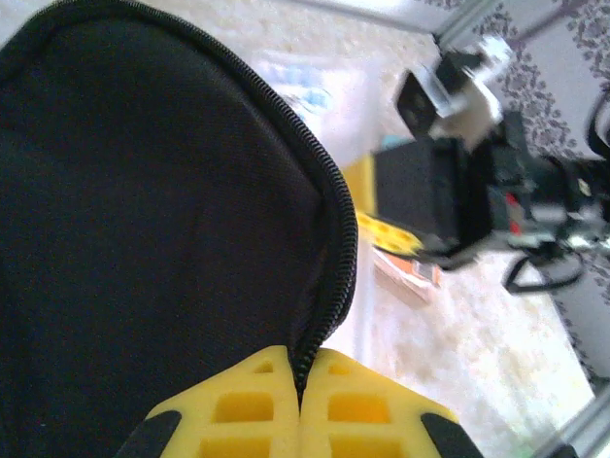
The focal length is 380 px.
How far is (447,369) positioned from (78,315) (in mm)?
428

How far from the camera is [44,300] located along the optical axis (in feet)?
0.642

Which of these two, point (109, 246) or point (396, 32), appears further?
point (396, 32)

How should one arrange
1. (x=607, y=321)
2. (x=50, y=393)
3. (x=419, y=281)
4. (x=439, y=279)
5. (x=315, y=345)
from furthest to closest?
1. (x=607, y=321)
2. (x=439, y=279)
3. (x=419, y=281)
4. (x=50, y=393)
5. (x=315, y=345)

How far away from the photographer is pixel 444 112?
0.781 feet

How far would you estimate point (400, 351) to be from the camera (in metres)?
0.448

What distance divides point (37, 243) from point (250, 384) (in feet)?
0.604

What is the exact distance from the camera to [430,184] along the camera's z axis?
8.02 inches

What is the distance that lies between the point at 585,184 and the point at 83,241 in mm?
267

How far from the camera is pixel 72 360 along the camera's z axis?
190 mm

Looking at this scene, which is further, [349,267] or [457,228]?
[457,228]

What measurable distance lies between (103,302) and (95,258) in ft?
0.077

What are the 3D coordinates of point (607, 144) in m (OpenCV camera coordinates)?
(0.160, -0.045, 0.203)

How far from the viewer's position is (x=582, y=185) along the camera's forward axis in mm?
204

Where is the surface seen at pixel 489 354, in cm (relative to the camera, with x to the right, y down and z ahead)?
(25.2, 17.1, 52.3)

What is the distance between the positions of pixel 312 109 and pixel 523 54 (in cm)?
47.0

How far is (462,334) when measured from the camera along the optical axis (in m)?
0.511

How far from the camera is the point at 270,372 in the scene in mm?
79

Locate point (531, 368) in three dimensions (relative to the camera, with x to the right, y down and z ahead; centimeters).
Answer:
(33.1, 20.3, 55.8)

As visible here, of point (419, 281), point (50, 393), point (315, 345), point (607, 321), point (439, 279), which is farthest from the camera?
point (607, 321)

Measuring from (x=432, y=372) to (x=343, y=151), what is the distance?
11.90 inches

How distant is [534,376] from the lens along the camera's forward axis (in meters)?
0.554

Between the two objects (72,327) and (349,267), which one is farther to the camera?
(72,327)
